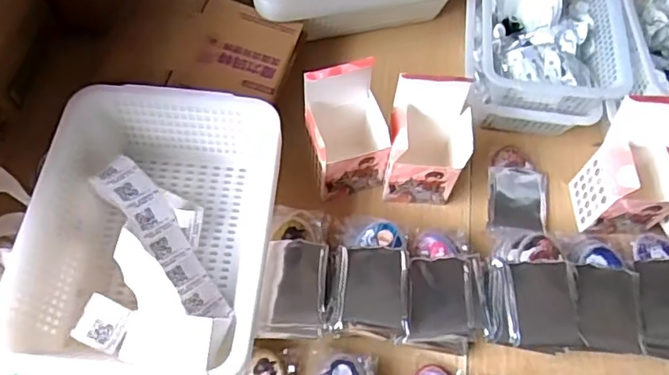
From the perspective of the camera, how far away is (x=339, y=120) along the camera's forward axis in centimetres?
80.4

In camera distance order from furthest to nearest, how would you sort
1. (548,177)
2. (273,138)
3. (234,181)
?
(548,177)
(234,181)
(273,138)

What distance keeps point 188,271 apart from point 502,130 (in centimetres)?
49.6

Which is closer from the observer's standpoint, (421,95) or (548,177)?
(421,95)

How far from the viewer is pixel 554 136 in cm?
84.0

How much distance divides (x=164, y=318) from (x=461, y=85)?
43.8 cm

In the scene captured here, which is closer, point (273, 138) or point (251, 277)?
point (251, 277)

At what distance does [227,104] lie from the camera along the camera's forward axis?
0.718 meters

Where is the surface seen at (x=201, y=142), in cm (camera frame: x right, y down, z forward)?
(-17.8, -6.0, 76.0)

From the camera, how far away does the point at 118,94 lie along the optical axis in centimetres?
71.4

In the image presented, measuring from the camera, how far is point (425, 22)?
93.9 cm

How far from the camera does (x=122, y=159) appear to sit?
26.96 inches

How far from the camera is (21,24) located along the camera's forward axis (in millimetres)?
774

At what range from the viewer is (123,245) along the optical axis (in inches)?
25.49

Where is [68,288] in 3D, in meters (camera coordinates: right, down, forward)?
(-0.315, 0.120, 0.676)

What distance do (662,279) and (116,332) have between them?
0.665 m

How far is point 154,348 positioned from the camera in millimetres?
630

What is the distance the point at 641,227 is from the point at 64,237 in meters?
0.752

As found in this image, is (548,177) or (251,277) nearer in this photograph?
(251,277)

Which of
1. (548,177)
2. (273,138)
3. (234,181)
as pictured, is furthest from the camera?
(548,177)

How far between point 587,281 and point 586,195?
129mm

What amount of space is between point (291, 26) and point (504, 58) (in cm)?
30.1

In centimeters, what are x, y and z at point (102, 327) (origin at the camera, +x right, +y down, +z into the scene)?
(-25.3, 15.3, 62.4)
